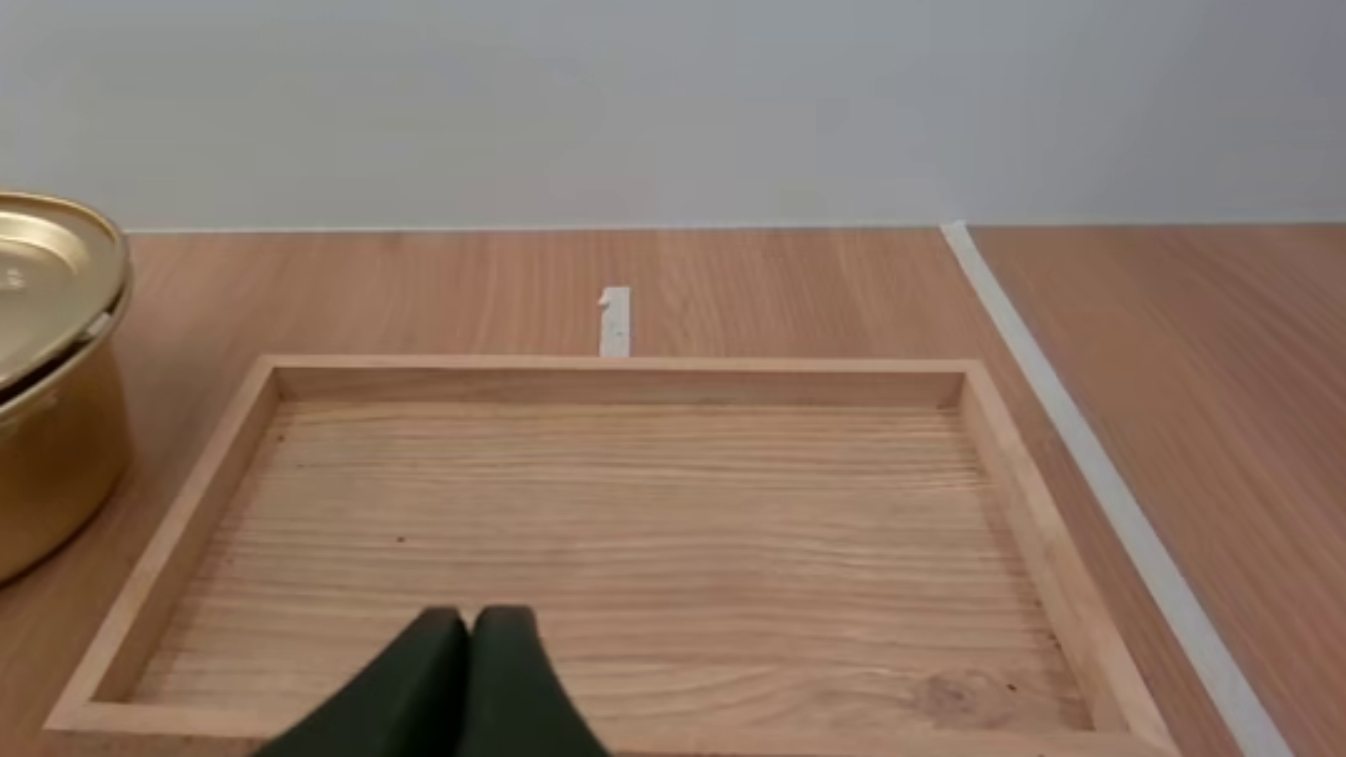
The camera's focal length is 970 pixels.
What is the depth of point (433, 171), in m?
0.468
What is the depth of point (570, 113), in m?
0.449
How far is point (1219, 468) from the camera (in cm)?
32.3
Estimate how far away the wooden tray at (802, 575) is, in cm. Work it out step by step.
Actual span ≈ 25.8 cm
Edges: (137, 569), (1096, 595)
Span in pixels = √((1096 - 137)² + (595 - 569)²) = 959 px
Depth = focal length · actual span / span in pixels = 970 · 25.8 / 959 = 26.1 cm
